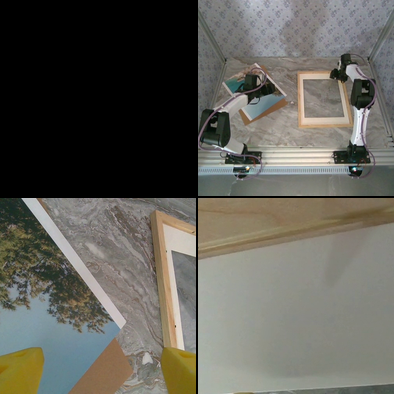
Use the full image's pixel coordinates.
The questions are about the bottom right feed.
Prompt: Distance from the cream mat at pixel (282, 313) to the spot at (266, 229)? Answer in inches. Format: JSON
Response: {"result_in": 1}

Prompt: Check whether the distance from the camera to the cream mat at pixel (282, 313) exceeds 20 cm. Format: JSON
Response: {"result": false}

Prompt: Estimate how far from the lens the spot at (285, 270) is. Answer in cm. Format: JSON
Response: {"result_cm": 10}

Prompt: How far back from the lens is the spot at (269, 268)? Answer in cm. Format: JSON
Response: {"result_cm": 10}

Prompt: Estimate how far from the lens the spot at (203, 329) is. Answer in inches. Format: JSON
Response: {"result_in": 5}

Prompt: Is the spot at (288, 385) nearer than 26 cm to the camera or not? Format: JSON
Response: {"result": true}

